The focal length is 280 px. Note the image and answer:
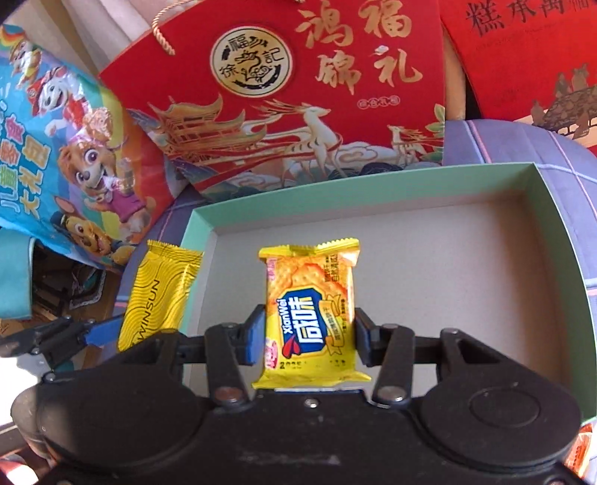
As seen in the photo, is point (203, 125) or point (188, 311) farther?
point (188, 311)

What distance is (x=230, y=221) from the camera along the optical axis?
32.3cm

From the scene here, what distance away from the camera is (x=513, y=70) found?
234 millimetres

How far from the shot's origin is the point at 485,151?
0.953 feet

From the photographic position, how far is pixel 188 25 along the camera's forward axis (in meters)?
0.156

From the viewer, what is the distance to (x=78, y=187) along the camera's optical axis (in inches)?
12.44

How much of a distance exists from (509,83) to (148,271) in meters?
0.472

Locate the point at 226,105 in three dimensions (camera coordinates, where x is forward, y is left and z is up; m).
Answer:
(0.236, 0.080, 0.136)

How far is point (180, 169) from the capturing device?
12.82 inches

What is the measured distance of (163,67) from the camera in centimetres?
19.2

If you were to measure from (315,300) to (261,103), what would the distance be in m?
0.194

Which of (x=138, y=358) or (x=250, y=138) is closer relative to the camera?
(x=138, y=358)

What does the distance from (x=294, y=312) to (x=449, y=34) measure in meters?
0.339

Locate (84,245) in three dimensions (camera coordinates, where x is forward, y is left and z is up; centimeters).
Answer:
(39.5, 42.1, 0.2)

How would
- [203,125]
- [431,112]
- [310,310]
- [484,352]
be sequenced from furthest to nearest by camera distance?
[203,125]
[431,112]
[310,310]
[484,352]

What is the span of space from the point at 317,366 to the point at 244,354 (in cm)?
4.2

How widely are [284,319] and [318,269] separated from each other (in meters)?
0.030

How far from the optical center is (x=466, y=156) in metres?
0.296

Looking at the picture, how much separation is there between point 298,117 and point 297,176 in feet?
0.284

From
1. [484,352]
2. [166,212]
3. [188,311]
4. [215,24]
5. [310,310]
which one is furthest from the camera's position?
[166,212]

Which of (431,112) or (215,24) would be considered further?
(431,112)

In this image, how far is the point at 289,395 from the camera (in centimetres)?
5.6

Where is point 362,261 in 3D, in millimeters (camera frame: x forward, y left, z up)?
(267, -52, -15)
